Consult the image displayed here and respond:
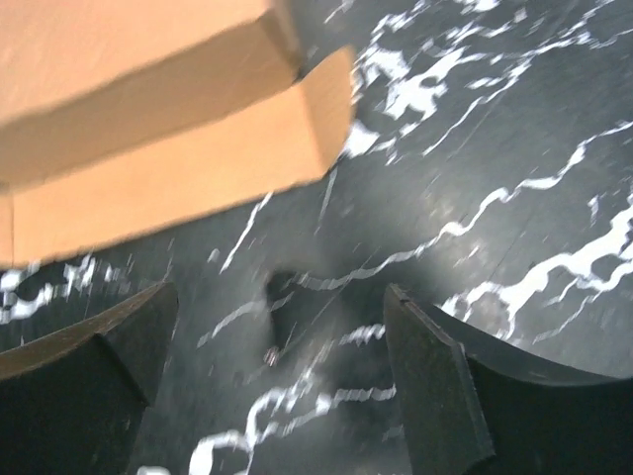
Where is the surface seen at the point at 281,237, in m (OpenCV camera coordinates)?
(-0.017, 0.000, 0.205)

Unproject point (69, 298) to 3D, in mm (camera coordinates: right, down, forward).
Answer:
(-135, 33, 228)

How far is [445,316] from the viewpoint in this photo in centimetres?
11.0

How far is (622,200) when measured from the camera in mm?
177

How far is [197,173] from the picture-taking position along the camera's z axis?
213mm

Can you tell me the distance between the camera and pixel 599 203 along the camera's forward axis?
178 mm

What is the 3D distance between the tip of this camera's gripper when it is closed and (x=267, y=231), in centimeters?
6.3

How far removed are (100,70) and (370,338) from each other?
0.528ft

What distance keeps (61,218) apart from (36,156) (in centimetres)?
3.6

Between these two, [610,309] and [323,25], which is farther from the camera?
[323,25]

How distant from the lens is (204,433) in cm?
20.8

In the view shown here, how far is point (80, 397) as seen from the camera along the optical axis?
0.079 metres

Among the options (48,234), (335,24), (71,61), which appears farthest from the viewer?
(48,234)

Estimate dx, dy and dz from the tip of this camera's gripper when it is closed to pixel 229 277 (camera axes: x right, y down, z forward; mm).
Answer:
(-29, 1, 61)

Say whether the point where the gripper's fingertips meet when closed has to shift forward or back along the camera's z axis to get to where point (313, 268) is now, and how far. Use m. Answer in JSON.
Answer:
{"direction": "forward", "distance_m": 0.052}

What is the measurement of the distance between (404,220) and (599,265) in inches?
3.15

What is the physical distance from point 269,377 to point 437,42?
0.173 meters

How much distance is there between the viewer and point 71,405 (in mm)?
76

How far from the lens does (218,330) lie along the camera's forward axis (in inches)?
8.23

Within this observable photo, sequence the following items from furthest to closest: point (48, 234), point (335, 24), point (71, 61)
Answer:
point (48, 234)
point (335, 24)
point (71, 61)

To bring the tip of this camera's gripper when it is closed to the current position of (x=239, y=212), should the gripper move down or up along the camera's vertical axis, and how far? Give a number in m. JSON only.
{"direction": "up", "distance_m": 0.031}

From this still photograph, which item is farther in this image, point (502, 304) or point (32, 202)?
point (32, 202)

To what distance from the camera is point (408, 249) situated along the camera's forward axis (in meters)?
0.193

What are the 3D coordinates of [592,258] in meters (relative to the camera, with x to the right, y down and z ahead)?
(0.112, 0.009, 0.178)

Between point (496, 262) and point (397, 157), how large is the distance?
0.205 ft

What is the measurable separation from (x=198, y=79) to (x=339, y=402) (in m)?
0.156
